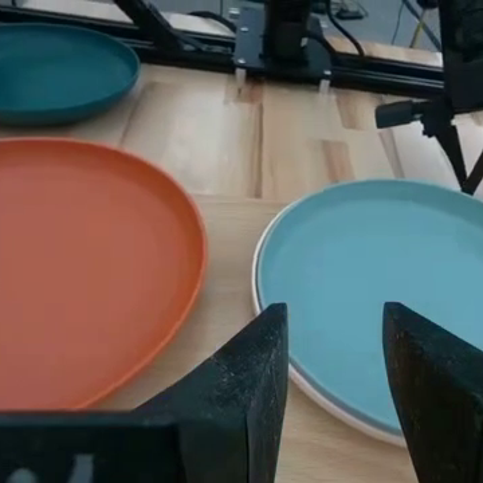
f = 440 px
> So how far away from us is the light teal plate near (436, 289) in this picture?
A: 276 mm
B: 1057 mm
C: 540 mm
A
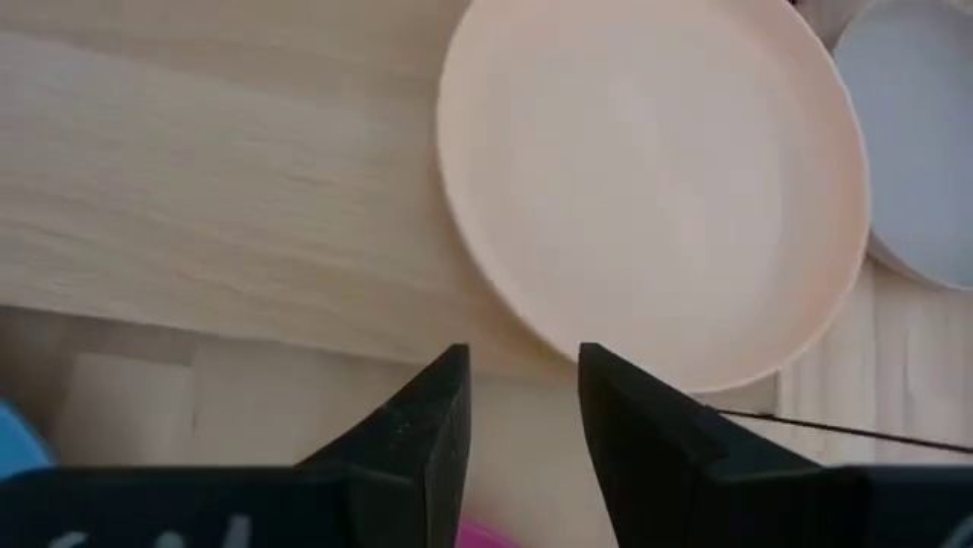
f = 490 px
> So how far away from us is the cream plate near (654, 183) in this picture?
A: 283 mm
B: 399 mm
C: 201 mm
C
